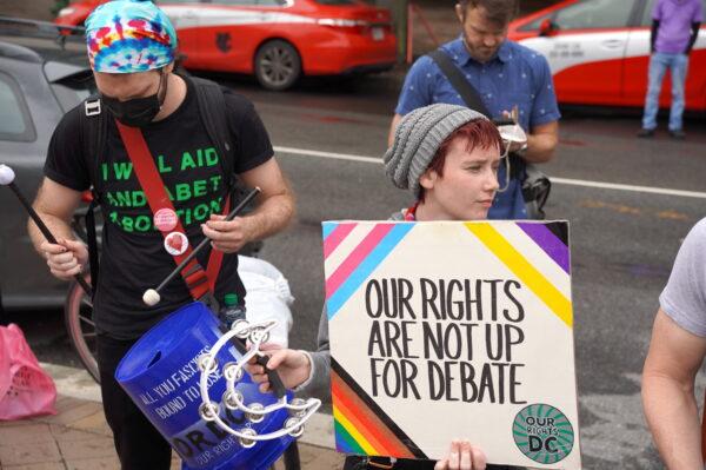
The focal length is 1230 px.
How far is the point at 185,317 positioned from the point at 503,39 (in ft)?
6.99

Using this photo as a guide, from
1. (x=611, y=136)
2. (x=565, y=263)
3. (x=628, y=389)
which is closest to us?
(x=565, y=263)

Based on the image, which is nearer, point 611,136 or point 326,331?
point 326,331

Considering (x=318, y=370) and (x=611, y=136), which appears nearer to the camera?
(x=318, y=370)

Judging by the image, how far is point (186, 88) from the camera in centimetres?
368

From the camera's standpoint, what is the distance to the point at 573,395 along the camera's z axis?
2.69 m

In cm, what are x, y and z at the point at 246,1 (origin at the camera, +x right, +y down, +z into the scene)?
(-136, -299, 1570)

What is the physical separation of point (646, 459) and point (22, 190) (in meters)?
3.37

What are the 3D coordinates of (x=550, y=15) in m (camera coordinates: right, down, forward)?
(2.27, -2.52, 14.10)

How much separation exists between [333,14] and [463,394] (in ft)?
42.7

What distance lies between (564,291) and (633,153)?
10036 mm

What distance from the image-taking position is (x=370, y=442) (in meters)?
2.84

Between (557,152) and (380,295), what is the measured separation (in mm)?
9696

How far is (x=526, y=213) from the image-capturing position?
194 inches

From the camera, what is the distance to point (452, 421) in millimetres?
2789

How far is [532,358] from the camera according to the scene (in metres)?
2.73

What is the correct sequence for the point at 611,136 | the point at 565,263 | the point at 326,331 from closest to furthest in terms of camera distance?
the point at 565,263, the point at 326,331, the point at 611,136

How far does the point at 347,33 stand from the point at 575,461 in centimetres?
1311

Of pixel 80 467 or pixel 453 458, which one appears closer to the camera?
pixel 453 458

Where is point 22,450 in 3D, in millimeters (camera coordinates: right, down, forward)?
(-1336, 872, 4961)

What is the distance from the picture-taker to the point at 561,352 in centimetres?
271

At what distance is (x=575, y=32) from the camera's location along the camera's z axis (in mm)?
13930

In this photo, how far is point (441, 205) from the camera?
3.09 meters
